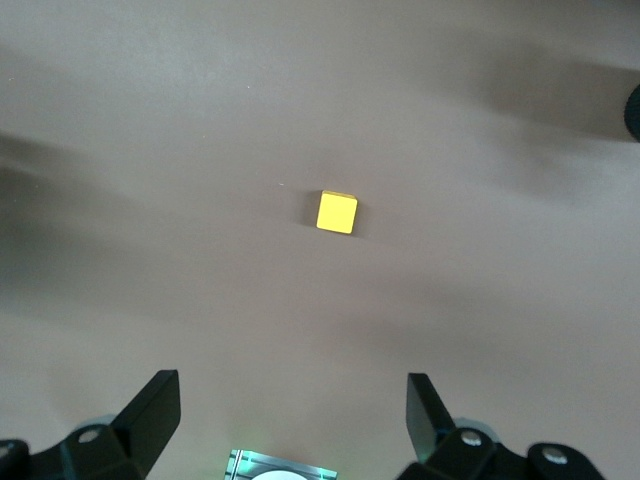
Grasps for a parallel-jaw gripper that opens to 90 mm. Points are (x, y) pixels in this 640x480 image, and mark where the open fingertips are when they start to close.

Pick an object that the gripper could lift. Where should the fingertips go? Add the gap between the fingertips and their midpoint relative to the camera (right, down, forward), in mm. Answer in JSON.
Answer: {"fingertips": [[312, 205], [359, 214]], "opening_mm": 69, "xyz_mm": [20, -46, 568]}

